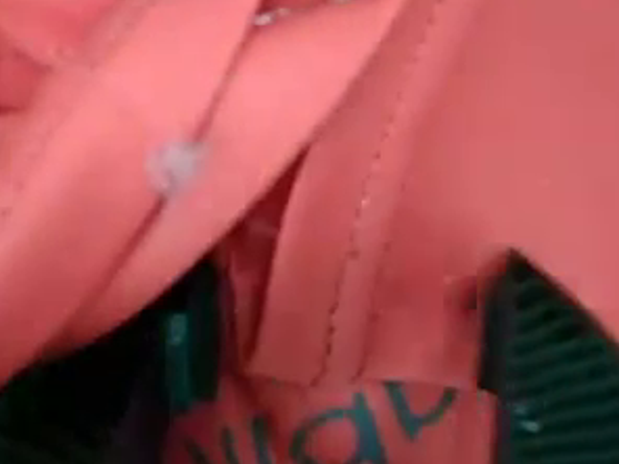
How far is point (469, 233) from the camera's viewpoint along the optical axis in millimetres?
127

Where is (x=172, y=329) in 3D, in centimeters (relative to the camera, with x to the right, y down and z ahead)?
(-1.6, 1.1, 11.0)

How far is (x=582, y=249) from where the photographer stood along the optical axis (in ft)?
0.439

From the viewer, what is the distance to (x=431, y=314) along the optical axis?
131mm

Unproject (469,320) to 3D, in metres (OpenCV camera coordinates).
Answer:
(0.021, 0.012, 0.132)

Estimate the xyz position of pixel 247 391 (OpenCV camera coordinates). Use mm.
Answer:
(-8, 21, 128)

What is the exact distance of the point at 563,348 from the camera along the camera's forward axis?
4.24 inches

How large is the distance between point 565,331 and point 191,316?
42mm

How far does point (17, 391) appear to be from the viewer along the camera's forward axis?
0.100m

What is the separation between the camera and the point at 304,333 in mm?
124

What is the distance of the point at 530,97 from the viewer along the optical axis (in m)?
0.123

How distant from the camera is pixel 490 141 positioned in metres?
0.123

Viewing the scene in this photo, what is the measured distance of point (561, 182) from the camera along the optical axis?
12.9 centimetres
